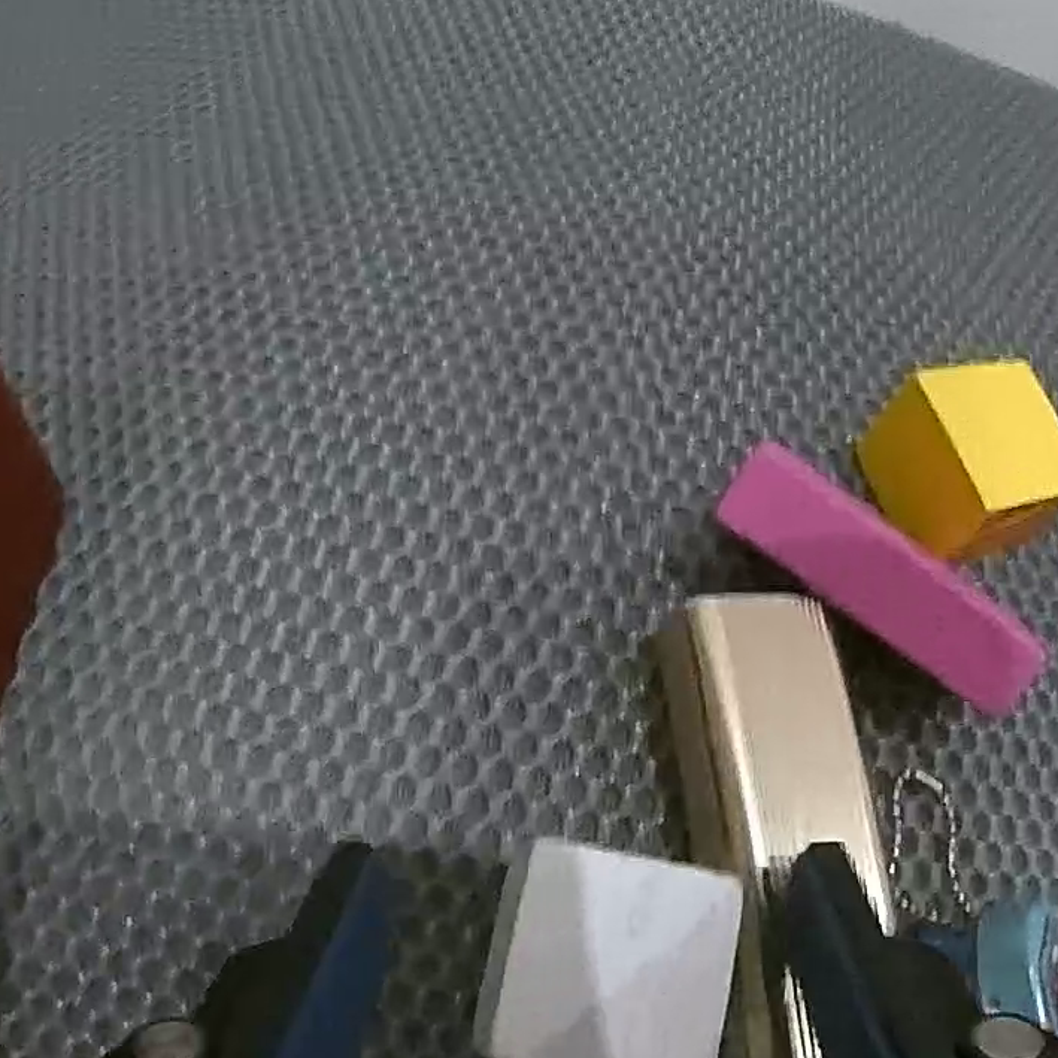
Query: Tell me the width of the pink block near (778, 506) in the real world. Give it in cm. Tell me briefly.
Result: Width-wise, the pink block near (778, 506) comes in at 1.6 cm.
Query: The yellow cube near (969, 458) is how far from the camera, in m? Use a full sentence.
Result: The yellow cube near (969, 458) has a depth from the camera of 0.154 m.
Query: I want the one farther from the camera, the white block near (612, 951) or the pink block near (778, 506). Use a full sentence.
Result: Of the white block near (612, 951) and the pink block near (778, 506), the one with the larger depth is the pink block.
